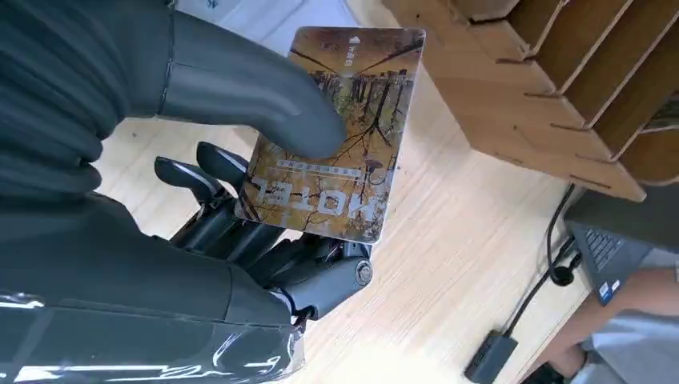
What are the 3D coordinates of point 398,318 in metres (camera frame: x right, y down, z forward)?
(0.057, 0.121, 0.339)

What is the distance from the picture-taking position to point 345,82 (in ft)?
0.403

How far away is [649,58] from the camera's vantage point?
219mm

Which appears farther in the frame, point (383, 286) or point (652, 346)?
point (652, 346)

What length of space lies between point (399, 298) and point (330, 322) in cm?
7.3

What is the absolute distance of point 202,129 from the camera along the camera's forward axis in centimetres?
21.0

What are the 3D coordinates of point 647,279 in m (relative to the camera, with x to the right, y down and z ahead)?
(0.626, 0.173, 0.699)

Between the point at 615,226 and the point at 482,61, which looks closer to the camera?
the point at 482,61

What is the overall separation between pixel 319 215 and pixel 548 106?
0.159 metres

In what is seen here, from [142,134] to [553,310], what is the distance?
552mm

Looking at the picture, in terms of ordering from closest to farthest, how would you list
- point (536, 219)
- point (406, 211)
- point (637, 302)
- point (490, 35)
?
point (490, 35) < point (406, 211) < point (536, 219) < point (637, 302)

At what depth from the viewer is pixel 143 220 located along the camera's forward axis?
0.211 metres

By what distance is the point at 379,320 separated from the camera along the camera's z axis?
12.83 inches

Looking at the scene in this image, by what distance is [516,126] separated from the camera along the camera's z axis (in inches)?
9.25

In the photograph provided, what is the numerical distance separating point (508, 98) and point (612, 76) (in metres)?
0.055

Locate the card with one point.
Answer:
(362, 160)

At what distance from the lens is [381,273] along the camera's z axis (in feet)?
1.007

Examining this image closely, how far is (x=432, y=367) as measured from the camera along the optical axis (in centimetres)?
40.0
